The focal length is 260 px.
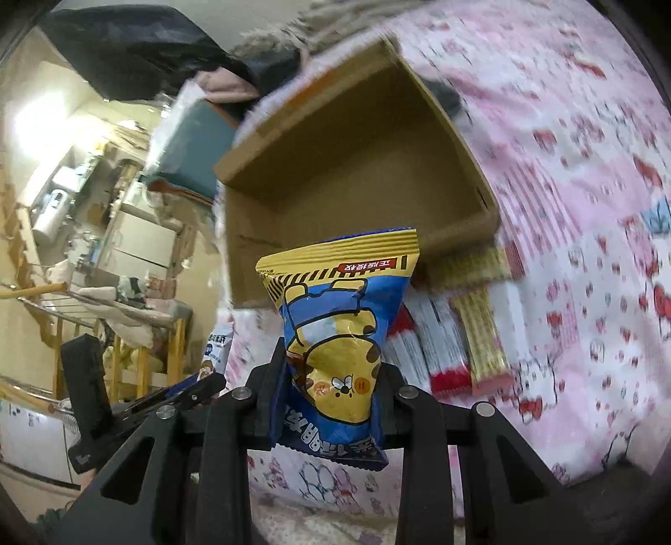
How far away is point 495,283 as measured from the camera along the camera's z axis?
7.84 inches

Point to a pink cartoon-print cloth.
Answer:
(587, 218)

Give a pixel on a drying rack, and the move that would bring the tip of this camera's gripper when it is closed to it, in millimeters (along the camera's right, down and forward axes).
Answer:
(126, 310), offset (-1189, 153, 1073)

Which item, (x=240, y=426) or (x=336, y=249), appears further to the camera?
(x=336, y=249)

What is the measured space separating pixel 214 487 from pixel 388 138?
35.3 cm

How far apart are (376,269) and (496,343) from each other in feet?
0.513

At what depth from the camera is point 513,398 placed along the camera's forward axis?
0.152 metres

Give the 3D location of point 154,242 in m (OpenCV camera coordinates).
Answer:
(-1.835, -0.394, 2.318)

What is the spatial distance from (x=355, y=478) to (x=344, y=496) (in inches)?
1.39

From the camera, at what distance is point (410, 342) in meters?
0.229

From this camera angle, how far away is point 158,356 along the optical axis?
142.0 centimetres

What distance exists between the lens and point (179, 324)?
1.461 m

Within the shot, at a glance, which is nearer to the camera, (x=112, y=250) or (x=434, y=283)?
(x=434, y=283)

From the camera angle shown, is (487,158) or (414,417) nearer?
(414,417)

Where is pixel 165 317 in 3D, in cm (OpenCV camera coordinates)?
(-104.5, 25.1, 144.3)

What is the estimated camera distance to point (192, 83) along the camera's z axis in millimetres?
730

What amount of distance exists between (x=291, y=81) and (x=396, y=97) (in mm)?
717

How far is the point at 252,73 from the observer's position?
0.689 metres

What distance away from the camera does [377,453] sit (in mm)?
82
